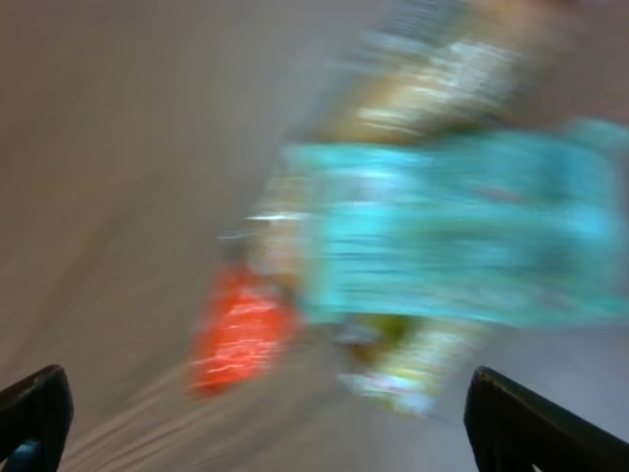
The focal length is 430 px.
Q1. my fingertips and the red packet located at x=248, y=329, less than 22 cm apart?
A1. yes

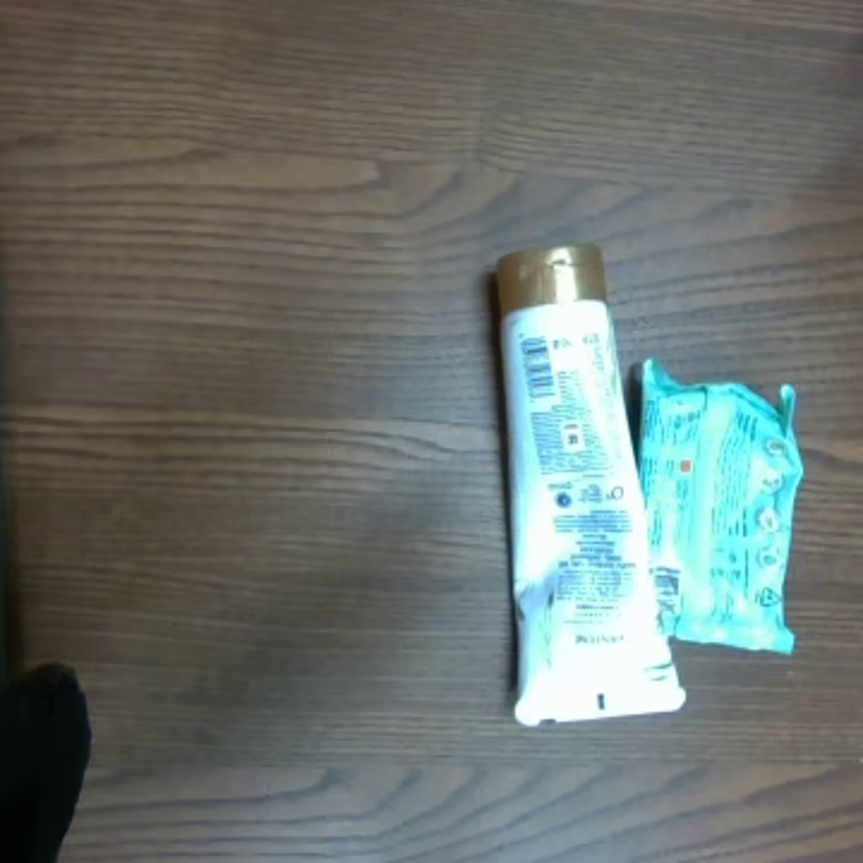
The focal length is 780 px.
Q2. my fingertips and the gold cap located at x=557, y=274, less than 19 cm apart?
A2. no

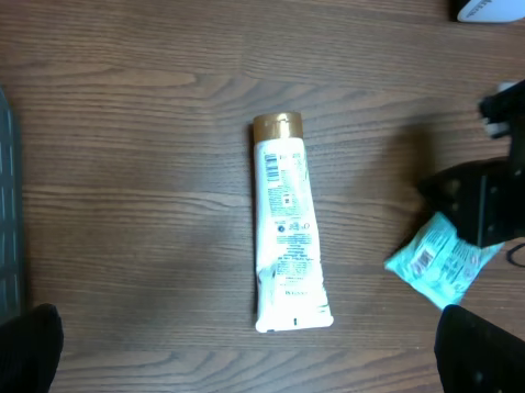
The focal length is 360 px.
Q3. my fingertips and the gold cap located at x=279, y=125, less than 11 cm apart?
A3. no

